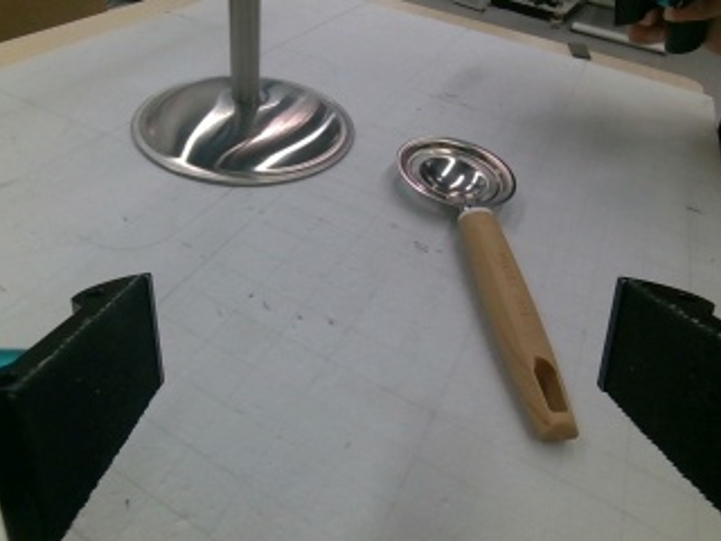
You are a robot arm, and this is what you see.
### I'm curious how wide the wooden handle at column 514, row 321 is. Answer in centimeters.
Somewhere near 1.9 centimeters.

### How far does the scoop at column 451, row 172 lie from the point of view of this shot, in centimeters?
30.9 centimeters or so.

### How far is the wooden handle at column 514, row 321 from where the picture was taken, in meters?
The depth is 0.210 meters.

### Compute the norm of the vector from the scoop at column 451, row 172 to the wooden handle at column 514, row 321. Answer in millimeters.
The distance is about 129 millimeters.

